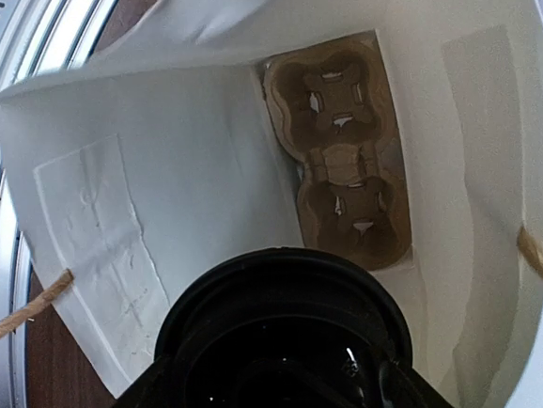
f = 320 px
Operator: Is the spot at pixel [42, 337] in excess of 9.8 cm from the lens?
Robot: Yep.
Operator: Is the spot at pixel [235, 279] in excess of 20 cm from the lens?
Robot: Nope.
Operator: Is the spot at pixel [126, 27] in excess of 47 cm from the lens?
Robot: Nope.
Operator: Is the spot at pixel [45, 8] in excess of 39 cm from the lens?
Robot: Nope.
Operator: Is the spot at pixel [33, 45] in excess of 9 cm from the lens?
Robot: Yep.
Operator: Is the spot at pixel [44, 62] in excess of 50 cm from the lens?
Robot: Nope.
Operator: What's the distance to the spot at pixel [63, 346] from the camera position in centimetres? Digits only.
Robot: 25.4
